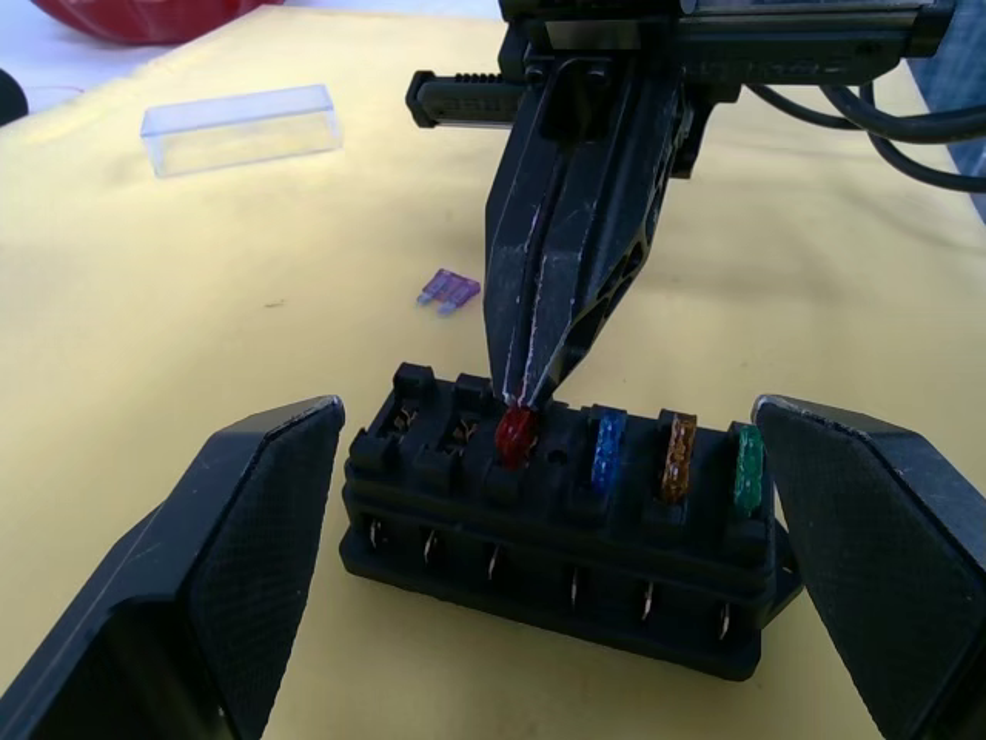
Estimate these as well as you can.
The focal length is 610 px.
What is the longest dimension of the red fuse?

13 millimeters

